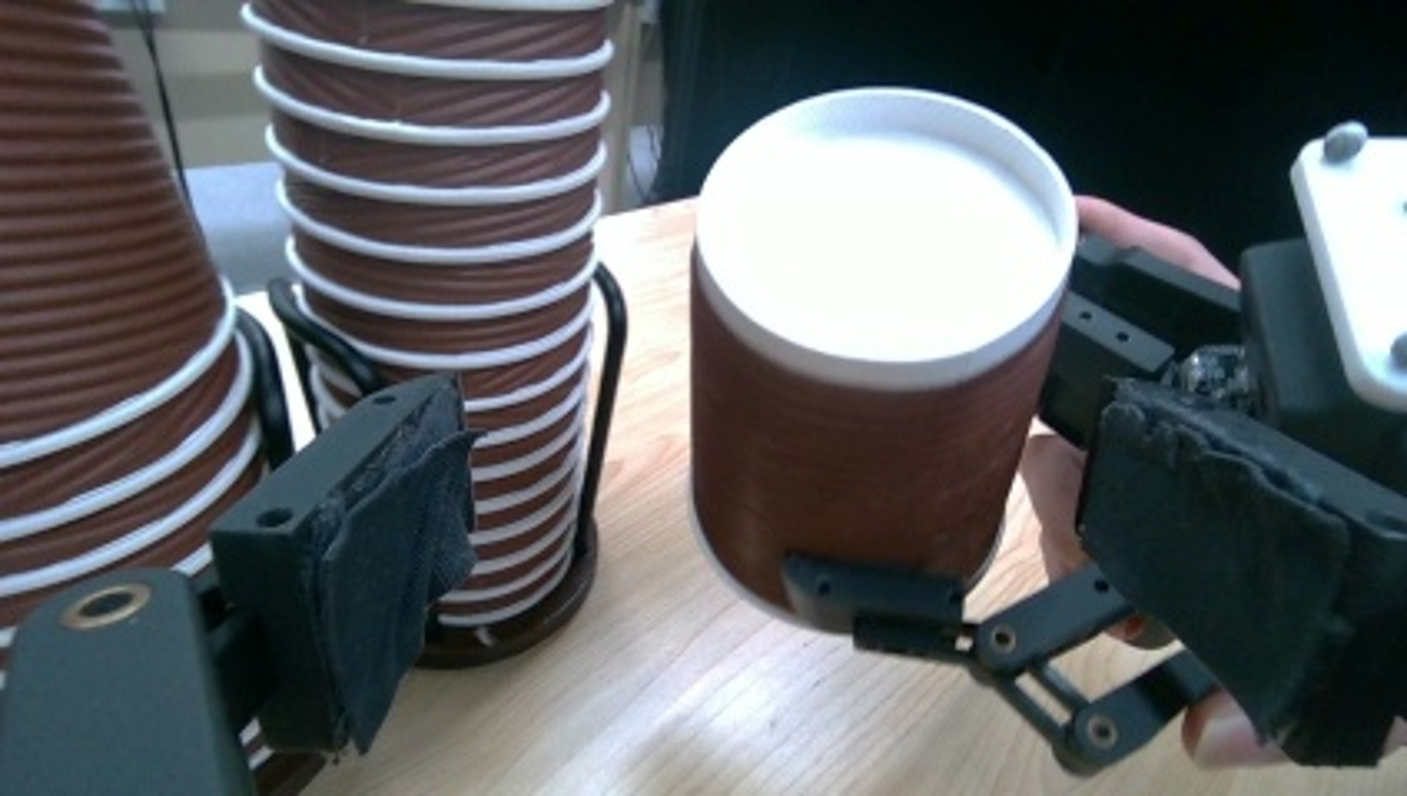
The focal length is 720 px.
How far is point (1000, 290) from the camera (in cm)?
12.0
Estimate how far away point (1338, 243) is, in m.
0.123
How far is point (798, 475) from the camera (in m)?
0.140
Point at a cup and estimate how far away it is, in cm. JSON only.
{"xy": [871, 363], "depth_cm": 11.4}
